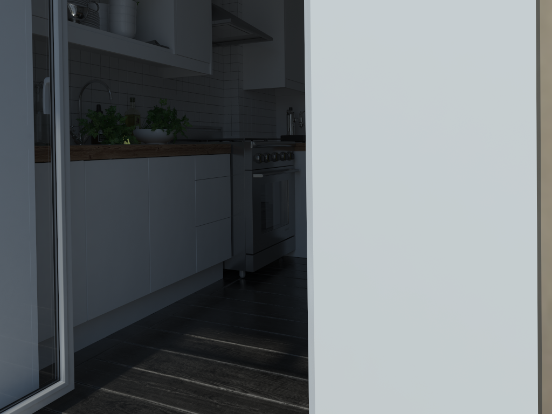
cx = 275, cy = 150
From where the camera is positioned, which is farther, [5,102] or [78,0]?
[5,102]

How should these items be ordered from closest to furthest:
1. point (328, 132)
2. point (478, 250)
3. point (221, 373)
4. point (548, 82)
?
1. point (548, 82)
2. point (478, 250)
3. point (328, 132)
4. point (221, 373)

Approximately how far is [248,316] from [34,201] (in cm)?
960

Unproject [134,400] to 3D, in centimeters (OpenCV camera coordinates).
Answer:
(-49, 86, 163)

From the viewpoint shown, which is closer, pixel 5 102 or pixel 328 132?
pixel 328 132

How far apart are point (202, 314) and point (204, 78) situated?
6.23ft

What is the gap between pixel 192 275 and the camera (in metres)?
2.79

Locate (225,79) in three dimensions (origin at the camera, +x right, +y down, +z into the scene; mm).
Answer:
(-420, -591, 3957)

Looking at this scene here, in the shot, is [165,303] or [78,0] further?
[165,303]

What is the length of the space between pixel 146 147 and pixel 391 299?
2045mm

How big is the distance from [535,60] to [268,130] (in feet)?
13.3

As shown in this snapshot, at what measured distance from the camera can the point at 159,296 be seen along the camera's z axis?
252 cm

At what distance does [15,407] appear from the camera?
1414mm

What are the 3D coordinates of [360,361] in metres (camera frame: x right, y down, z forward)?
(0.08, 0.19, 0.43)

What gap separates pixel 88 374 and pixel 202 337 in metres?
0.51

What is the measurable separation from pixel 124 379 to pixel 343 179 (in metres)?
1.70

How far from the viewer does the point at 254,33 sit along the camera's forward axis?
133 inches

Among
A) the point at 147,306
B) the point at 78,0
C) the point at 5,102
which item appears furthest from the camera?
the point at 5,102

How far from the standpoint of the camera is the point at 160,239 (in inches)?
95.5

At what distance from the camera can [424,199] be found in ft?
1.33

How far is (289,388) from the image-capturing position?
1.69 m

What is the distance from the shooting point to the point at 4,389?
376 inches

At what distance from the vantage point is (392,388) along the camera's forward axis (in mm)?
421
